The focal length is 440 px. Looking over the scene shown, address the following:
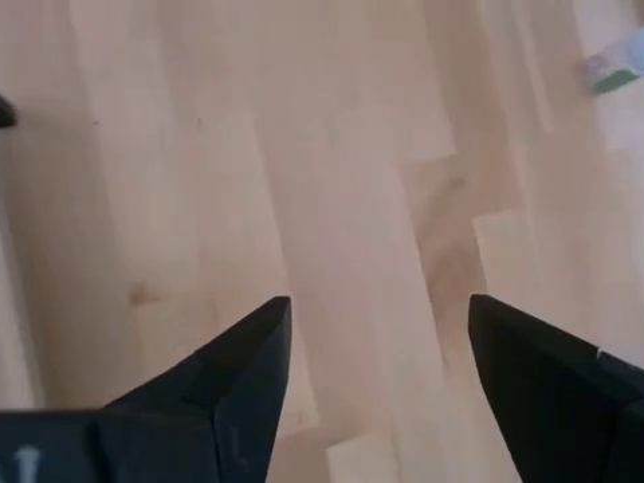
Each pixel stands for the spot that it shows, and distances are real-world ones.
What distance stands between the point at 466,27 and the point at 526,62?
5.8 cm

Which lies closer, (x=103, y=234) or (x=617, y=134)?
(x=103, y=234)

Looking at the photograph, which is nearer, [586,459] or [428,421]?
[586,459]

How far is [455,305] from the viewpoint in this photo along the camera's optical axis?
0.310 meters

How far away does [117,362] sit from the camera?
0.843 feet

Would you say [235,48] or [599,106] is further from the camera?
[599,106]

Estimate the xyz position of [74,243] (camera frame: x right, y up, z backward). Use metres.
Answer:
(-0.143, -0.001, -0.257)

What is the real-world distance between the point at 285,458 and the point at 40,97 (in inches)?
10.33

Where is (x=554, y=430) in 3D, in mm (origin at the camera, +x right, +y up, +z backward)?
(38, -31, -68)

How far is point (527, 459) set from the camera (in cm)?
7.8

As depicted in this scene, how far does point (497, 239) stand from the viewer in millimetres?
323

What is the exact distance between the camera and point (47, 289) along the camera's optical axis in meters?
0.252

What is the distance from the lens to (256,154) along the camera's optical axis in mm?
286

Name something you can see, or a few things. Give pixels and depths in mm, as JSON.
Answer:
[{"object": "white-capped bottle", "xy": [635, 55], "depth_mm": 309}]

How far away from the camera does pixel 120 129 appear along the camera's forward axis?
26.8 centimetres

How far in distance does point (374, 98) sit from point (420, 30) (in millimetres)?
68

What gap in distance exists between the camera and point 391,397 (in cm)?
29.4

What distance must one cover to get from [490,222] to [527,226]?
0.110ft
